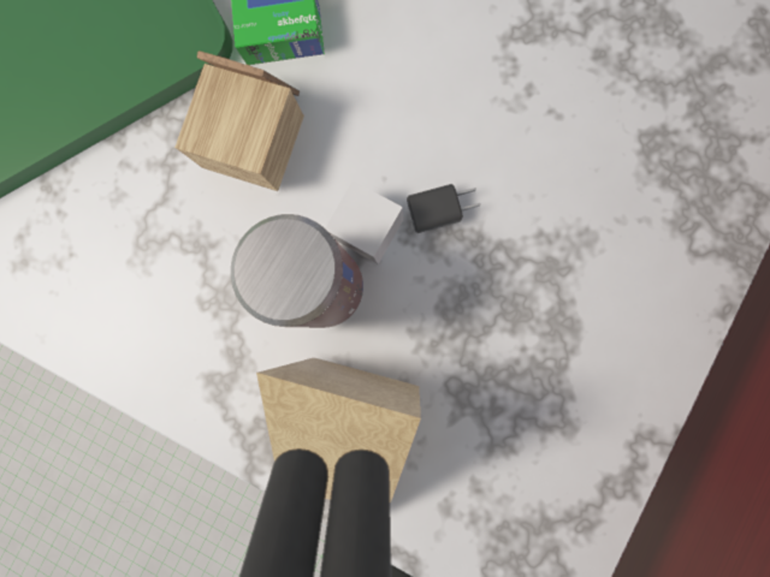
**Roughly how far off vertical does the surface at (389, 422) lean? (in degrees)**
35 deg

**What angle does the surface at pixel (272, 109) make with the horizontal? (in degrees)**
0 deg

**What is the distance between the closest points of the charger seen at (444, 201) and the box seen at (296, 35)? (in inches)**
5.7 in

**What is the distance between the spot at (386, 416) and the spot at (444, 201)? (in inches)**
7.5 in

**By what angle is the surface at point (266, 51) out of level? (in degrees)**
90 deg

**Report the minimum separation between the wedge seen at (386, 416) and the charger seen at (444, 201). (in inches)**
4.6 in

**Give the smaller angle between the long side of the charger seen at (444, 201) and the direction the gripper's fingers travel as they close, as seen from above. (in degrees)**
15 deg

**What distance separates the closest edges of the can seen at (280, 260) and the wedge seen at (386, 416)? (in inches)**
0.9 in

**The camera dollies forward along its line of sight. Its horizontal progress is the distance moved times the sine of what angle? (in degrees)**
6 deg

